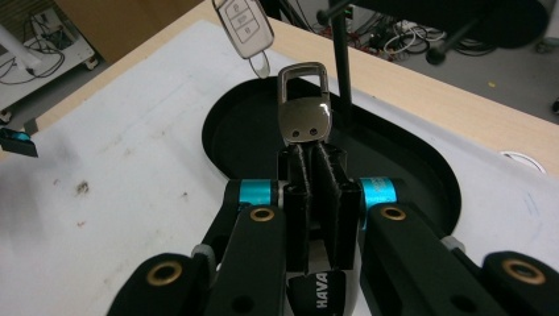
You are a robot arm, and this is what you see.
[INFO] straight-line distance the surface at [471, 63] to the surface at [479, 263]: 1231 millimeters
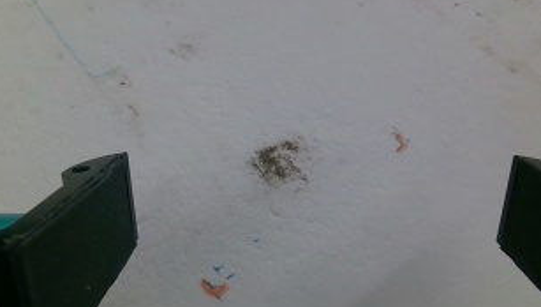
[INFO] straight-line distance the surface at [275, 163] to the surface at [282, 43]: 70 millimeters
